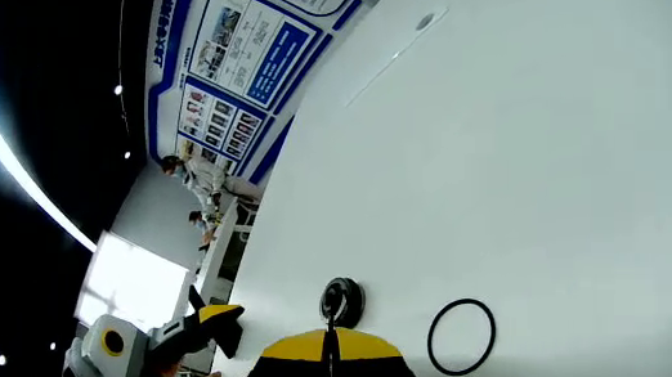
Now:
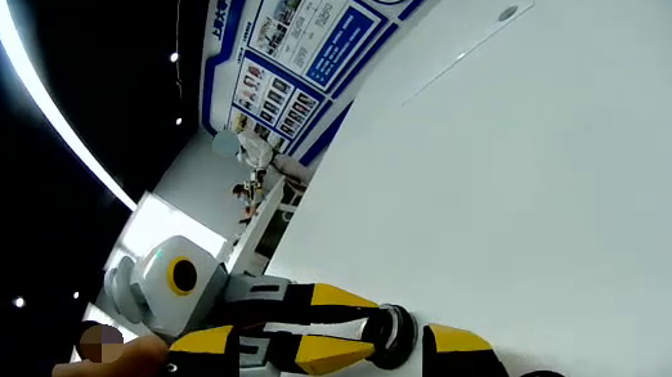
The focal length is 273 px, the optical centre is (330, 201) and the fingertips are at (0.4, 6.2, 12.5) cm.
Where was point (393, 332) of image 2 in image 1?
[341, 304]
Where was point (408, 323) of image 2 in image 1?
[356, 292]
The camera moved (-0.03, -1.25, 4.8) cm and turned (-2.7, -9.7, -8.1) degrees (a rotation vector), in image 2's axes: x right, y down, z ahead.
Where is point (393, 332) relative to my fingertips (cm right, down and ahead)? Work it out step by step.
Match in image 1: (341, 304)
Lens distortion: too large to triangulate
Estimated depth ≈ 14.8 cm
Right of the camera ≈ 3.8 cm
Down from the camera ≈ 7.9 cm
From the fingertips = (right, down, depth) − fingertips = (3.8, 7.9, 14.8) − (0.4, 6.2, 12.5) = (3.4, 1.7, 2.3) cm
Between the fingers? no
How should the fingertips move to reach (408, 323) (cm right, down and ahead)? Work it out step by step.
Match in image 1: (356, 292)
Lens distortion: too large to triangulate
Estimated depth ≈ 15.2 cm
Right of the camera ≈ 4.8 cm
Down from the camera ≈ 7.5 cm
From the fingertips = (right, down, depth) − fingertips = (4.8, 7.5, 15.2) − (0.4, 6.2, 12.5) = (4.4, 1.3, 2.7) cm
Between the fingers? no
